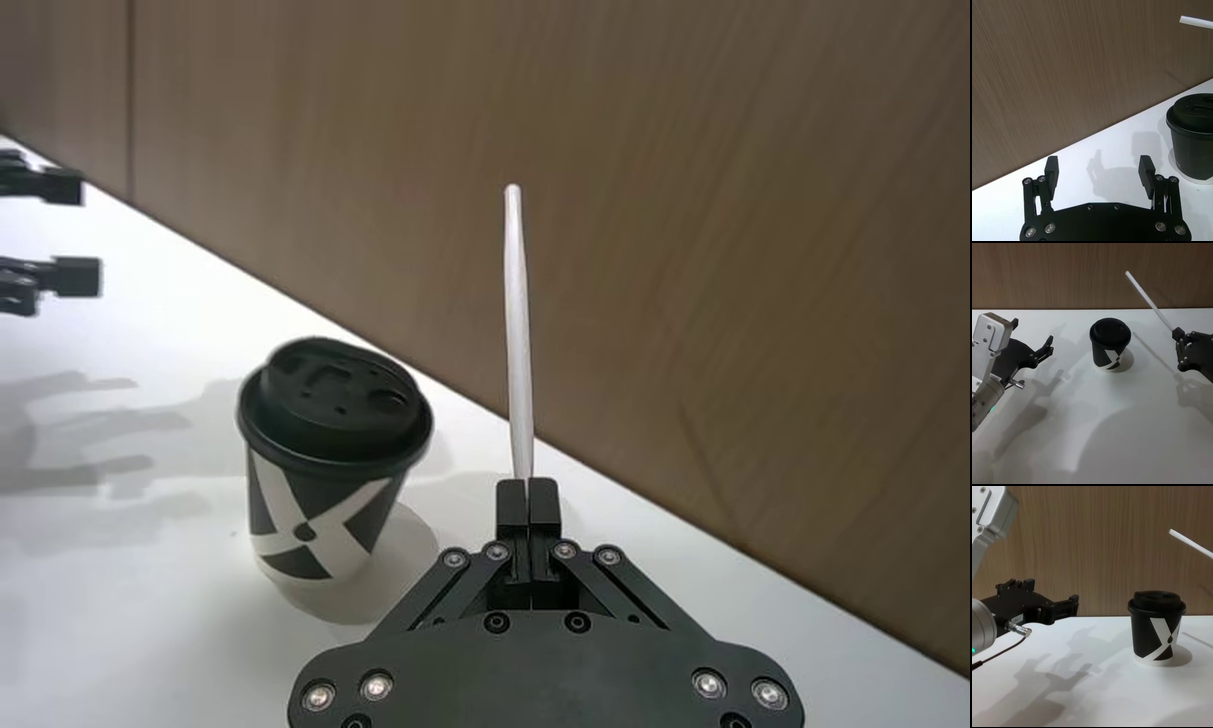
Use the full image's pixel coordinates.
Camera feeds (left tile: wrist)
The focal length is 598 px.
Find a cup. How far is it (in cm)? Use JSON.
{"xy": [335, 456], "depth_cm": 24.4}
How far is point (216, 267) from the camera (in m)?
0.547
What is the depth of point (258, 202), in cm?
52.7
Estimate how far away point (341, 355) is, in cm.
28.2
